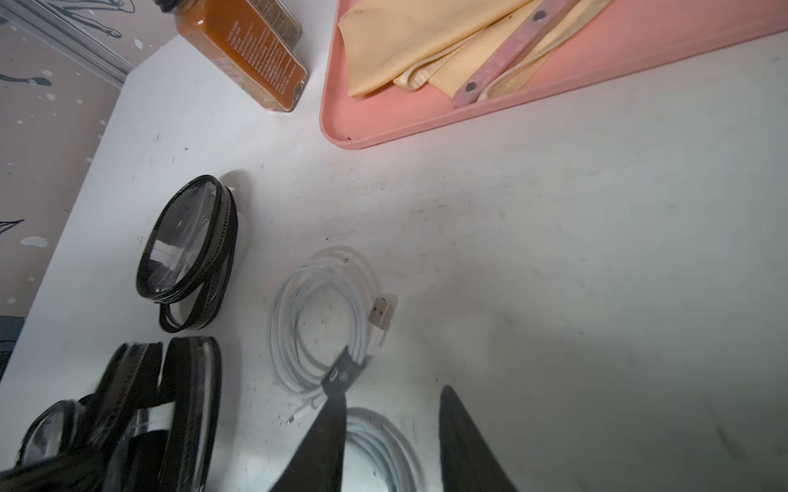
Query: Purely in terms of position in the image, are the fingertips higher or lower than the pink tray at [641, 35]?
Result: Lower
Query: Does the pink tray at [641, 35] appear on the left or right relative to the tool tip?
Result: Right
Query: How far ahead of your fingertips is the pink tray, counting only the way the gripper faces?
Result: Around 9.7 centimetres
